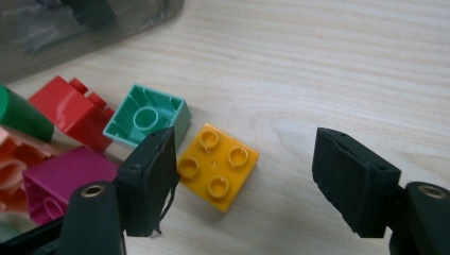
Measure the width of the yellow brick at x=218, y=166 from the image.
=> ~3.2 cm
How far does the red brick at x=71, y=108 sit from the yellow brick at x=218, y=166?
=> ~7.6 cm
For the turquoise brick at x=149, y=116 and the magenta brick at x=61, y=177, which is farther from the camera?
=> the turquoise brick
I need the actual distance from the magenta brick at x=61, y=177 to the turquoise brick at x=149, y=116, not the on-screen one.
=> ~4.8 cm
